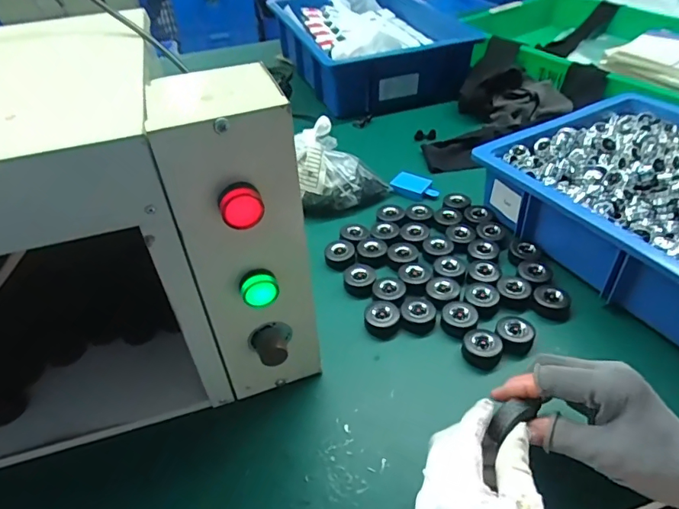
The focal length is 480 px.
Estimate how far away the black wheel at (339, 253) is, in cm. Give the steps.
Opposite edges: (340, 239), (340, 271)
Physical span ≈ 4.0 cm
Span in pixels = 271 − 239 = 32 px
Depth = focal length × physical span ÷ span in pixels = 480 × 4.0 ÷ 32 = 60.0 cm
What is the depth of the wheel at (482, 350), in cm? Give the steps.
Opposite edges: (483, 329), (483, 371)
Physical span ≈ 4.2 cm
Span in pixels = 371 − 329 = 42 px
Depth = focal length × physical span ÷ span in pixels = 480 × 4.2 ÷ 42 = 48.0 cm
